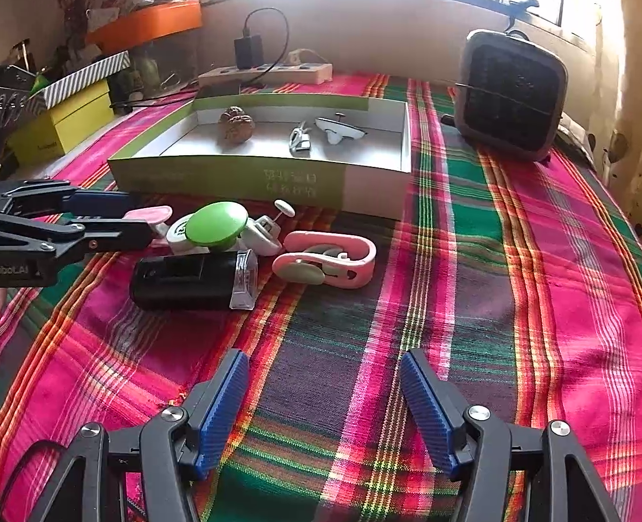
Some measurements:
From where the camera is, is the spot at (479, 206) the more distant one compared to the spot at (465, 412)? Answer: Yep.
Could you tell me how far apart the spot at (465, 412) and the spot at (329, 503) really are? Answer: 5.8 cm.
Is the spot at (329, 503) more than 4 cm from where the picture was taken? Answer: Yep.
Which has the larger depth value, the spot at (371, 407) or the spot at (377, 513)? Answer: The spot at (371, 407).
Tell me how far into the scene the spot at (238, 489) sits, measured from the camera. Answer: 8.3 cm.
